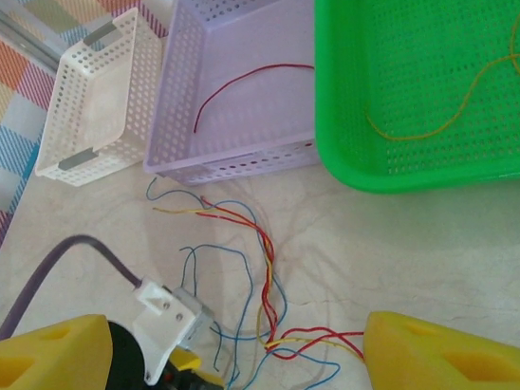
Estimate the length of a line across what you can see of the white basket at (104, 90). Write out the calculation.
True size ≈ 32.2 cm
Opposite edges: (84, 184), (122, 14)
Apparent size = sqrt((122 - 84)^2 + (184 - 14)^2) = 174 px
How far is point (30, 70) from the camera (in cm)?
87.9
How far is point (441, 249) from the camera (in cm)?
34.8
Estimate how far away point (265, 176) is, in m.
0.484
